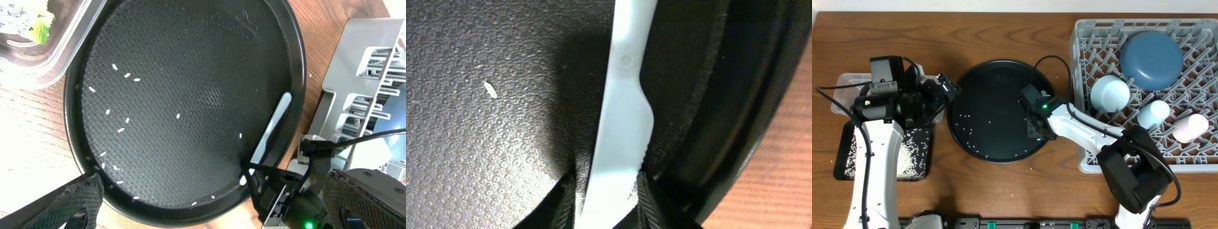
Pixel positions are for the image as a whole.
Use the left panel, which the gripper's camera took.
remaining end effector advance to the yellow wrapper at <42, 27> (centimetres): 11.9
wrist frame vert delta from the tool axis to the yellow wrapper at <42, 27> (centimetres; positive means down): -4.2
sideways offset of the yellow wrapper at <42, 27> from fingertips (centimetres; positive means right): -13.5
